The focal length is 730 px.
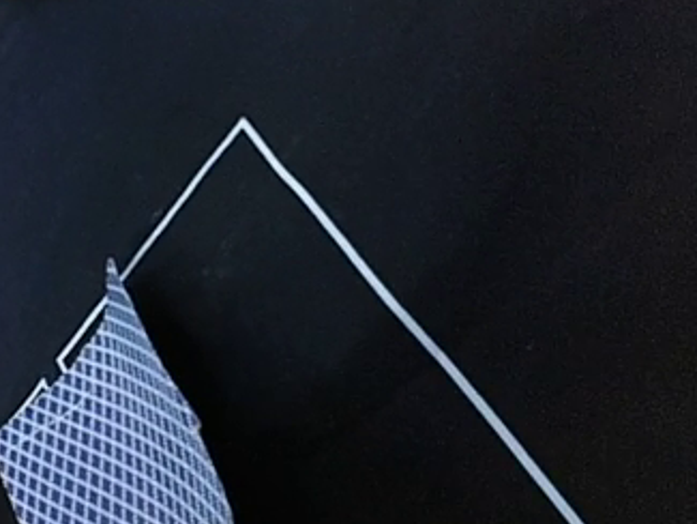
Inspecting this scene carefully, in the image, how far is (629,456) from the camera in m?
0.089

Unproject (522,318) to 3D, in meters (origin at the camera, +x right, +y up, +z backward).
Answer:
(0.024, -0.008, -0.101)

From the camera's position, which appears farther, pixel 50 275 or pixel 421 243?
pixel 50 275

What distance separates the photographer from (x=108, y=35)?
6.55 inches

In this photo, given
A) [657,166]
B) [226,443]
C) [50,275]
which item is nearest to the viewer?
[657,166]

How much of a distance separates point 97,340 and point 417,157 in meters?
0.072

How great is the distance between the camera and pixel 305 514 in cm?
11.4

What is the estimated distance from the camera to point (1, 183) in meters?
0.181

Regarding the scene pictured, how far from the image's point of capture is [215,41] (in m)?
0.144

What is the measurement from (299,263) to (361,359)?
0.021 metres

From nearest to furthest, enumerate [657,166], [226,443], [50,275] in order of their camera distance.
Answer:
[657,166] → [226,443] → [50,275]

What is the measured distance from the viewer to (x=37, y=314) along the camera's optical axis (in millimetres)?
161

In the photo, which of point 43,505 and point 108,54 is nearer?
point 43,505

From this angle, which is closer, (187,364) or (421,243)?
(421,243)

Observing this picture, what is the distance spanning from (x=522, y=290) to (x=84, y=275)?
3.83 inches

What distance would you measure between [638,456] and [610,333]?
0.65 inches

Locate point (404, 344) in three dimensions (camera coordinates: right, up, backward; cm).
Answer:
(0.9, -1.2, -11.0)

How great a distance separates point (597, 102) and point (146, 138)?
0.094m

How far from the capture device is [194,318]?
0.134 metres

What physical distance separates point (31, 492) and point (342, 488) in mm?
75

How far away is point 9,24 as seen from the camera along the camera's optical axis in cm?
19.7

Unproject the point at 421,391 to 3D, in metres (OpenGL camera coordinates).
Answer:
(0.011, -0.019, -0.107)

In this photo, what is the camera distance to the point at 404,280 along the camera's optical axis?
11.2 cm
